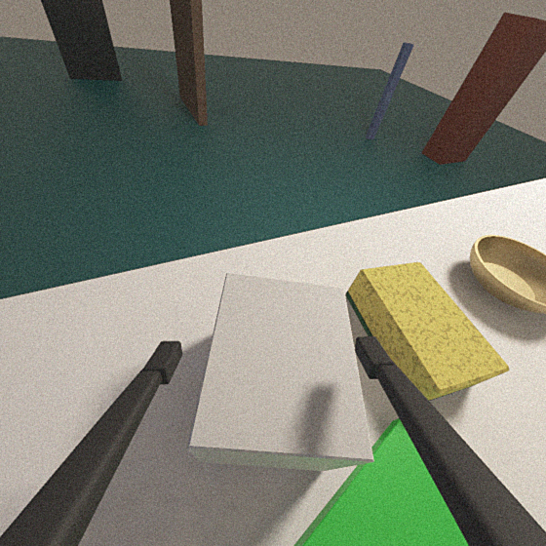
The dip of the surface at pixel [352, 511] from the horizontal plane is 0 deg.
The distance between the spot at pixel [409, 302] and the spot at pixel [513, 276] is 197 mm.
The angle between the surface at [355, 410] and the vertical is 90 deg.
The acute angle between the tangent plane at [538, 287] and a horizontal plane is 40 deg.
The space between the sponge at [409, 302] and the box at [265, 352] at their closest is 47 mm.
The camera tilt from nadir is 41 deg.
